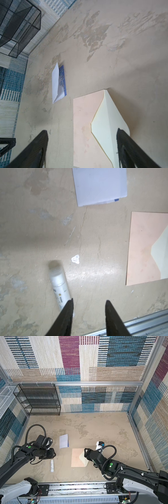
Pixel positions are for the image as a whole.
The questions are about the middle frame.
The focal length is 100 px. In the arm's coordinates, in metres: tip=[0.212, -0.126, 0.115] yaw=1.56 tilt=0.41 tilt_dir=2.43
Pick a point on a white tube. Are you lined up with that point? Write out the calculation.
White tube: pixel (59, 285)
Spot straight below the gripper: (73, 270)
Offset right in the picture ≈ -0.028 m
Offset up in the picture ≈ -0.015 m
Picture right, in the arm's axes = (cos(yaw), sin(yaw)) = (cos(1.56), sin(1.56)) = (0.011, 1.000)
Picture up, in the arm's axes = (-sin(yaw), cos(yaw)) = (-1.000, 0.011)
Move = offset right * picture right + offset up * picture up = -0.028 * (0.011, 1.000) + (-0.015) * (-1.000, 0.011) = (0.015, -0.028) m
Goal = tip + move = (0.212, -0.126) + (0.015, -0.028) = (0.227, -0.154) m
Length of the move = sqrt(0.015^2 + (-0.028)^2) = 0.032 m
Lined up (within 0.02 m)? 0.032 >= 0.02, so no
